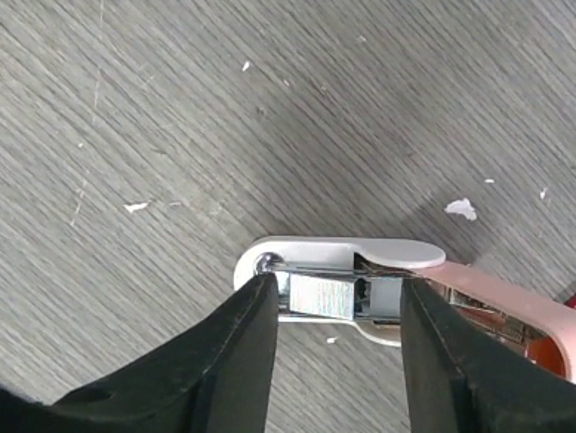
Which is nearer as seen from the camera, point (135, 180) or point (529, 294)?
point (529, 294)

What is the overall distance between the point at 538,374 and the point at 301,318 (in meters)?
0.12

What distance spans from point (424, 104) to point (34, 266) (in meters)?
0.14

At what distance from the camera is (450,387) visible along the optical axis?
7.7 centimetres

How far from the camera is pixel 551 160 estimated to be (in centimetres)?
18.2

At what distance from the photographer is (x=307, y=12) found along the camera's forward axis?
7.00 inches

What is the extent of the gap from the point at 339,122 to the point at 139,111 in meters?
0.06

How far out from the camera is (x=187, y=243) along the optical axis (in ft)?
0.64

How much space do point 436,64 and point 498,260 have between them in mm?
68

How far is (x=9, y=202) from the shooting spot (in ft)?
0.64

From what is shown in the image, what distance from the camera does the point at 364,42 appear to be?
179 millimetres

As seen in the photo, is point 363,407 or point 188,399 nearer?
point 188,399

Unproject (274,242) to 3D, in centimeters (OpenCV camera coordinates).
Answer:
(-0.4, 0.8, 18.9)

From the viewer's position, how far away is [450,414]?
3.05 inches

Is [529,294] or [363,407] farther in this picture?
[363,407]

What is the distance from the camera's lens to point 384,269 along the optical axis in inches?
7.30

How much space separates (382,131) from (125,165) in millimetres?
83

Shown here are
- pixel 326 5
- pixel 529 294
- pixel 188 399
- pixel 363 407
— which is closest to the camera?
pixel 188 399

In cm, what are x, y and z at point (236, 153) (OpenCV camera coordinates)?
(-1.6, -2.0, 18.8)

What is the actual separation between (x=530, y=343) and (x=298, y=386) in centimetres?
9.1

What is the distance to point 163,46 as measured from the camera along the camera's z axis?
0.18 m

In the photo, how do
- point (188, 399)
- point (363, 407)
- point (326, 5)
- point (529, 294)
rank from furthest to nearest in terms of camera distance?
point (363, 407) > point (326, 5) > point (529, 294) > point (188, 399)

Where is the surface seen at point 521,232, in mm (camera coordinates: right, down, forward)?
(78, 5, 188)
